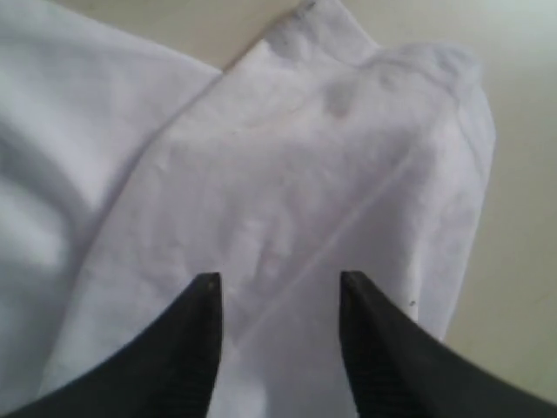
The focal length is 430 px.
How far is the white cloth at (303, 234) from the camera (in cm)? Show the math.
Physical span ≈ 18.0 cm
Edges: (131, 176), (458, 288)
Span in the image = √((458 − 131)² + (288 − 176)²) = 346 px
Distance from the camera = focal length × physical span ÷ span in the image = 430 × 18.0 ÷ 346 = 22.4 cm
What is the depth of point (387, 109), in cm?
22.9
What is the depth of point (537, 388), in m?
0.243
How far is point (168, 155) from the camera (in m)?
0.200
